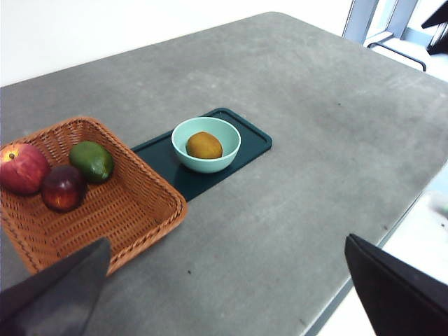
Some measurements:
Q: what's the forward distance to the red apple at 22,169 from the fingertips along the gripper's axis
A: 31.7 cm
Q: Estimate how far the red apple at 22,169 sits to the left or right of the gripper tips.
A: left 29.3 cm
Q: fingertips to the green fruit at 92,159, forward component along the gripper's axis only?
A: 35.8 cm
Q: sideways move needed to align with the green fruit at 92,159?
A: left 21.1 cm
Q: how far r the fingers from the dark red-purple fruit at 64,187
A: 39.7 cm
